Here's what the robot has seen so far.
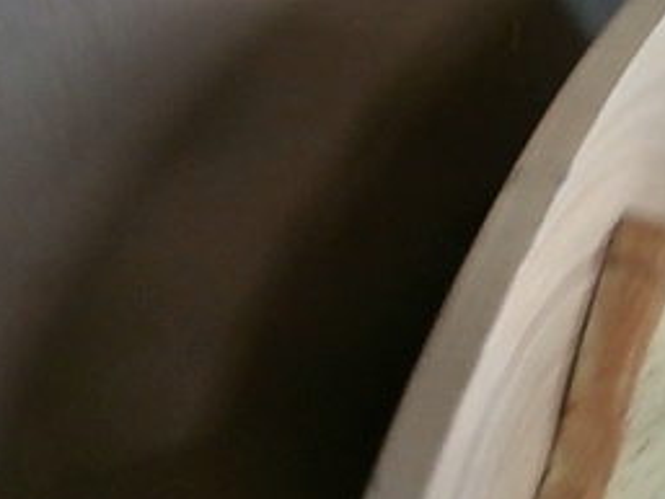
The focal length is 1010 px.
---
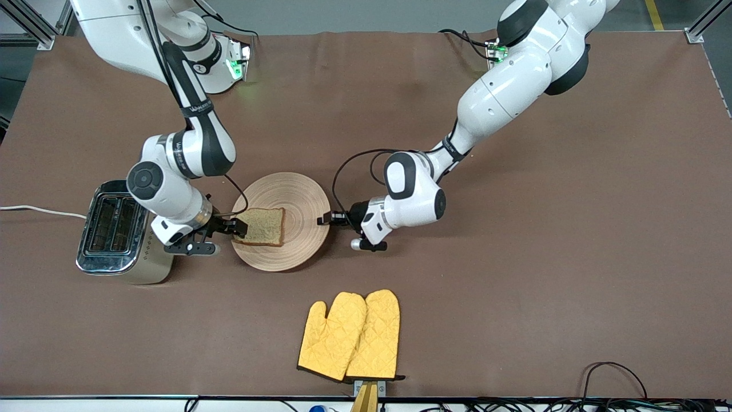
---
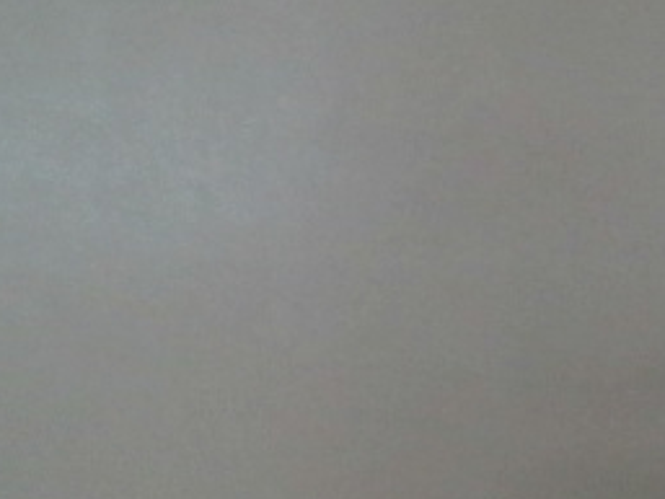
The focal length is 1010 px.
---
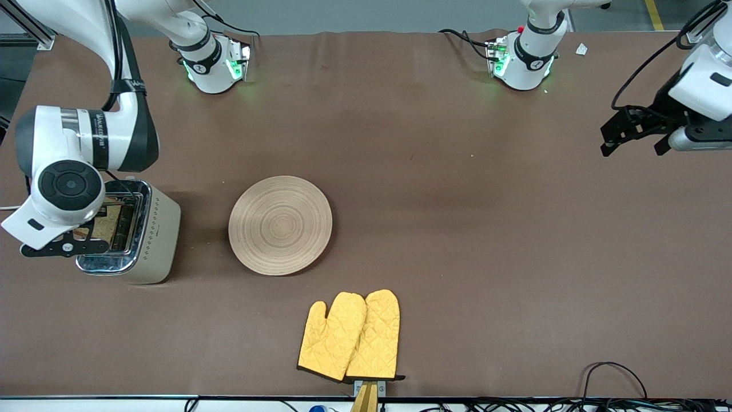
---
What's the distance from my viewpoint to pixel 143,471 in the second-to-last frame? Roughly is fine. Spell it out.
sixty-four centimetres
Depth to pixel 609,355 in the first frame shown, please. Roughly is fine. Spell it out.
twenty-three centimetres
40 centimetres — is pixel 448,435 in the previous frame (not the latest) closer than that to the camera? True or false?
false
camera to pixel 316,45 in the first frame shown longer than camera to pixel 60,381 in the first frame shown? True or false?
true
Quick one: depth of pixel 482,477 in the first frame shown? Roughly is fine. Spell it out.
twenty centimetres
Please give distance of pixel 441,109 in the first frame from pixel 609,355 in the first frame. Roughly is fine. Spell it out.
seven centimetres
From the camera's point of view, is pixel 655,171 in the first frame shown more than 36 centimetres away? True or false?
false
